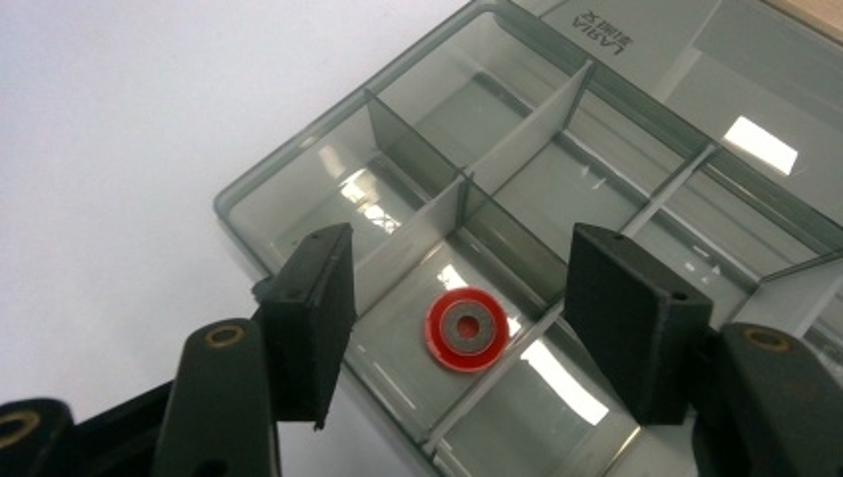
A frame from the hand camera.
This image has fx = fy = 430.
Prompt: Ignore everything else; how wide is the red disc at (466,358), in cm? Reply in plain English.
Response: The red disc at (466,358) is roughly 2.9 cm across.

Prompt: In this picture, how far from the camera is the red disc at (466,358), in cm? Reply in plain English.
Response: The camera is separated from the red disc at (466,358) by 14.9 cm.

